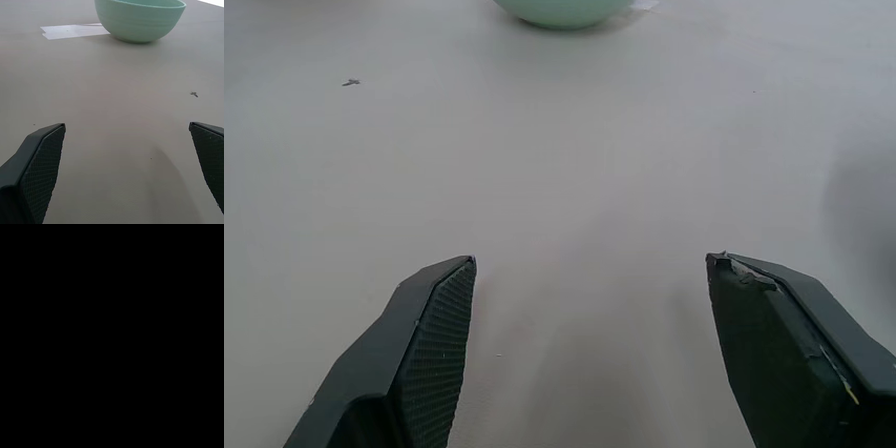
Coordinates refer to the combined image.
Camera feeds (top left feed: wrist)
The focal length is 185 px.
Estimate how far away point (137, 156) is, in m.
0.126
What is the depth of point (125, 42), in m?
0.298
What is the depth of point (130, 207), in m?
0.099
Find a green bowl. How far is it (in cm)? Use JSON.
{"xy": [139, 20], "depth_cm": 25.1}
